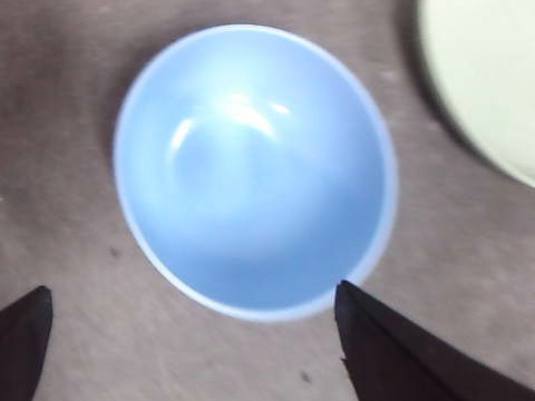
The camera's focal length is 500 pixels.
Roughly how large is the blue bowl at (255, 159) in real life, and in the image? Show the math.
True span ≈ 13.7 cm
Edge pixels: (255, 26), (255, 320)
Apparent span = 320 - 26 = 294 px
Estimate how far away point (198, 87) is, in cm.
26.3
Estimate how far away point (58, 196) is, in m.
0.263
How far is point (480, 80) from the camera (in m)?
0.334
